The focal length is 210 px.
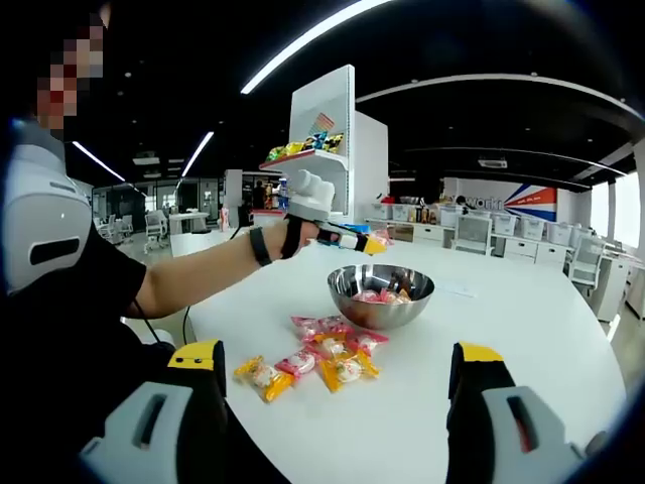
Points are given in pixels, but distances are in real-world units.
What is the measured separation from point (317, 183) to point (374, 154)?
3.45 metres

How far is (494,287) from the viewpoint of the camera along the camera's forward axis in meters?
0.51

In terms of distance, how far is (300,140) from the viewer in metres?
1.65

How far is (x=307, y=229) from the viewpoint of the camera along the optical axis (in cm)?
34.1

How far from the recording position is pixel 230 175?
707.6 cm

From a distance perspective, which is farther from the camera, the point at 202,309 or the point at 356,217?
the point at 356,217

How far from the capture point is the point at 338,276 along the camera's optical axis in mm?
426

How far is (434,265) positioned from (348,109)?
118.4cm

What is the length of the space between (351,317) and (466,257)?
2.679 ft

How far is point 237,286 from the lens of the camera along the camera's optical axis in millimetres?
546

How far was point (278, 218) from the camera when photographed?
1385mm

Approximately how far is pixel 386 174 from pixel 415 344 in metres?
3.76

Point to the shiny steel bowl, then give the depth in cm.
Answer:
[381,294], 41.0 cm

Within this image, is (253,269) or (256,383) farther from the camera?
(253,269)

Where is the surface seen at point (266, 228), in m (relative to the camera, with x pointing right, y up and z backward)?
(-0.109, 0.024, -0.342)

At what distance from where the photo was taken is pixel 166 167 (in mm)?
5016

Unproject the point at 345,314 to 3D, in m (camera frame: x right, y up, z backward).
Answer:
(0.022, -0.121, -0.346)

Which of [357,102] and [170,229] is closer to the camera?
[357,102]

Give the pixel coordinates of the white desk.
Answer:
(524,333)
